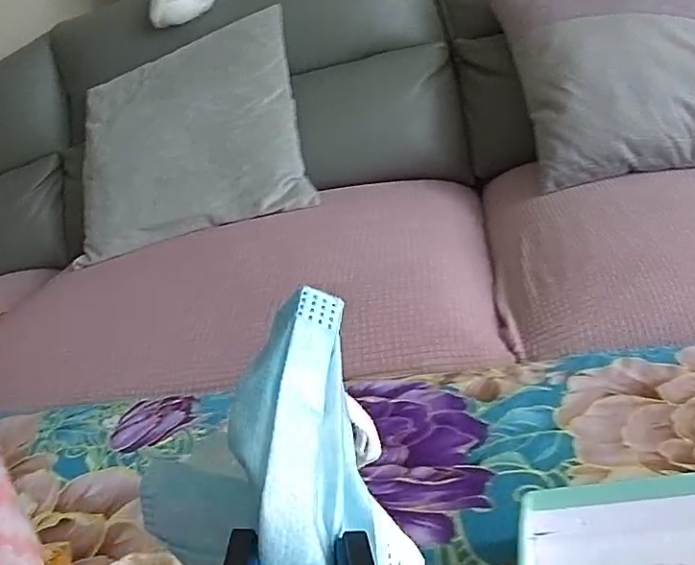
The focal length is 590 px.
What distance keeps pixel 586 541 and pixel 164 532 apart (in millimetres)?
210

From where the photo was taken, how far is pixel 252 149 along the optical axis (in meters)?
0.86

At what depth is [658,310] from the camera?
1.458ft

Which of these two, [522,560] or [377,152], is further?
[377,152]

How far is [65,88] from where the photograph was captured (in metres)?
1.16

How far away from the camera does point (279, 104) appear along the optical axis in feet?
2.95

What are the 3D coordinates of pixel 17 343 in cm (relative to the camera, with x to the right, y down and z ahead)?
(-42.6, 6.6, 68.0)

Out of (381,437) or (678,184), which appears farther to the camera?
(678,184)

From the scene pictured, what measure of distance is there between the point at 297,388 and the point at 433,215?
25.99 inches

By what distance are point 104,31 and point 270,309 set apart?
84.5cm

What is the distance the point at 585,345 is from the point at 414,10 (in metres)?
0.76

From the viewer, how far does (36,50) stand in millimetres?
1155

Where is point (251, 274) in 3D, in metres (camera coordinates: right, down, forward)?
(-0.106, -0.009, 0.658)

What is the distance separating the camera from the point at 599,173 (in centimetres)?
70.4

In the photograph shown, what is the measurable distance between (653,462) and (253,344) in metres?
0.35

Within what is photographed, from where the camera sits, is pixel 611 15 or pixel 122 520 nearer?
pixel 122 520

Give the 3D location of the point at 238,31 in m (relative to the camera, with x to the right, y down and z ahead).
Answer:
(-0.175, -0.441, 0.944)

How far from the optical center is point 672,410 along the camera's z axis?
320 millimetres

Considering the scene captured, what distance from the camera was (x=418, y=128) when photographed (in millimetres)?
941

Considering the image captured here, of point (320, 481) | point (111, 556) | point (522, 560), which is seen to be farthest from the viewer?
point (111, 556)

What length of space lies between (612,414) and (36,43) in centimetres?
136.7

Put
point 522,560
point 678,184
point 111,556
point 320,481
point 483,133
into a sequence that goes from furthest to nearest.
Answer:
point 483,133
point 678,184
point 111,556
point 522,560
point 320,481

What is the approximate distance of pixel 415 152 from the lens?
94.5cm
